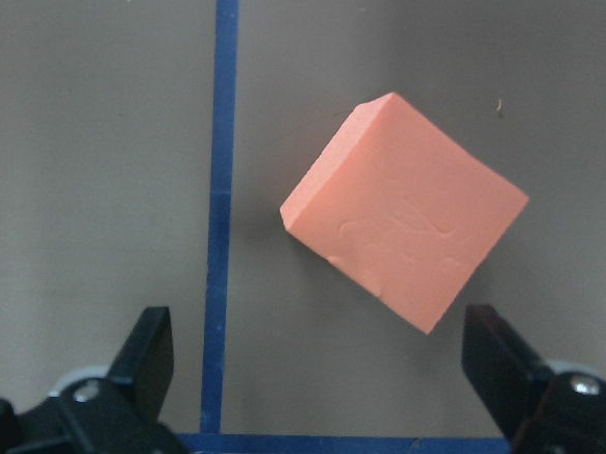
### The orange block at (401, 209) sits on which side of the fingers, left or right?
Right

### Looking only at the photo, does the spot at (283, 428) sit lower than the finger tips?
Yes

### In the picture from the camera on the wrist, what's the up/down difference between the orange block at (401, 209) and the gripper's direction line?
Up: 3.4 cm

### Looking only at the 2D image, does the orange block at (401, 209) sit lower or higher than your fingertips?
Higher

